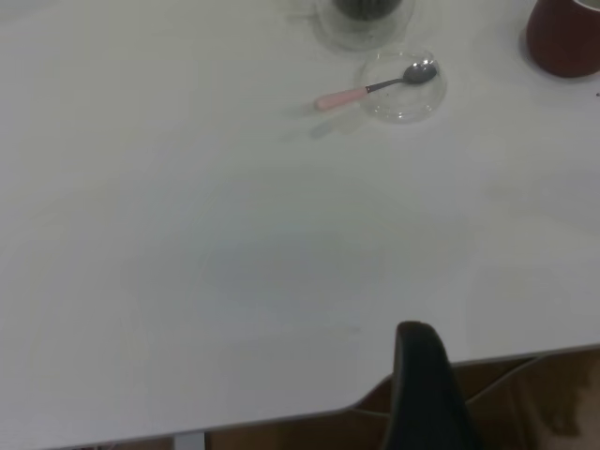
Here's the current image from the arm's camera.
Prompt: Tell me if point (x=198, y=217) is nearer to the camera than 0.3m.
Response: No

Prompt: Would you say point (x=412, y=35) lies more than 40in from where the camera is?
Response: No

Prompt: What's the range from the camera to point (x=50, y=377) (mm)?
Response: 467

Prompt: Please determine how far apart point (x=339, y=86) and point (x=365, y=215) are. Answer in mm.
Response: 149

